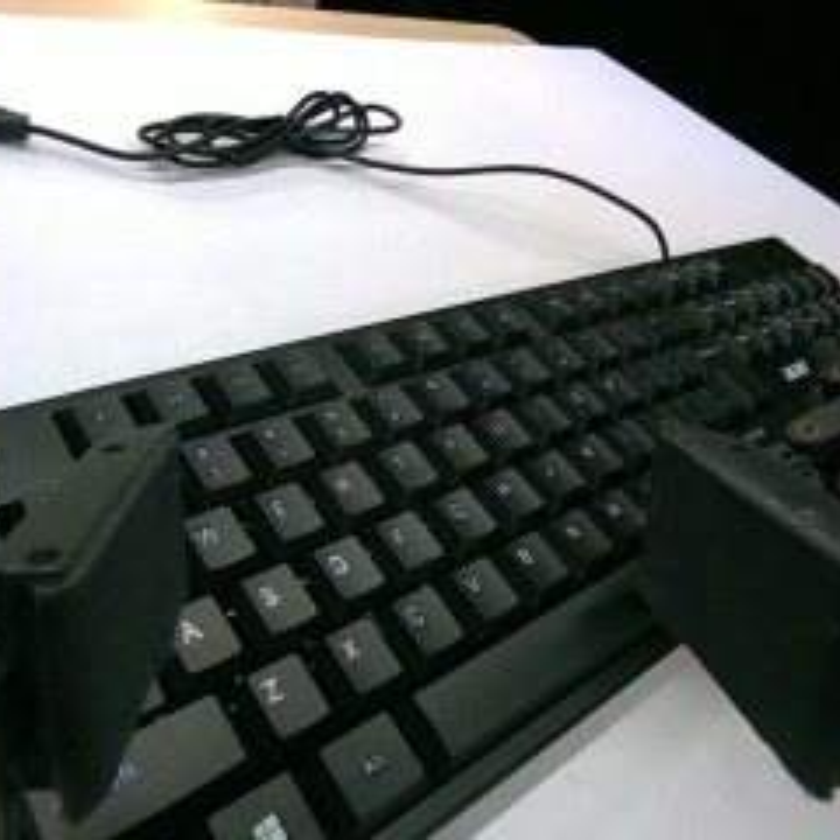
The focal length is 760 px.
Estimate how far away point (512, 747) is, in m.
0.161
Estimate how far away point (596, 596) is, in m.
0.193
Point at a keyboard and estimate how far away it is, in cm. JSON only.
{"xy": [414, 624], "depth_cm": 17.0}
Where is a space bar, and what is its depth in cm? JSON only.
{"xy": [484, 701], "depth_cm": 16.3}
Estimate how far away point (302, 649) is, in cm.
16.3
